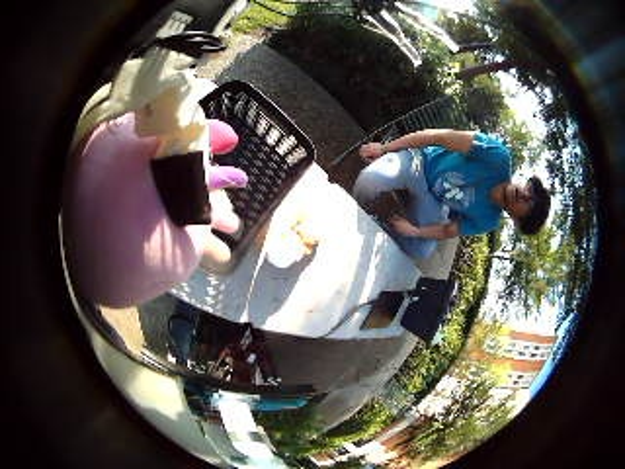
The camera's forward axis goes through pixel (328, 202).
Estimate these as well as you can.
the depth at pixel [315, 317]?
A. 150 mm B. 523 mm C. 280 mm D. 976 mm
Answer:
B
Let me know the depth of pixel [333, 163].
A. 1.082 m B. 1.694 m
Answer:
A
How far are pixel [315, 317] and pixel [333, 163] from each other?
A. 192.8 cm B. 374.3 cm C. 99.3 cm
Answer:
C
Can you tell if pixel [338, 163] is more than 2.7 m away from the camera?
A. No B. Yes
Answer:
A
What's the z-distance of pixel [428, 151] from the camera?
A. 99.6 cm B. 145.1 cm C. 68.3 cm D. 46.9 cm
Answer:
C
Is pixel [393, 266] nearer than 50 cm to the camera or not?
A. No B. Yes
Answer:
A
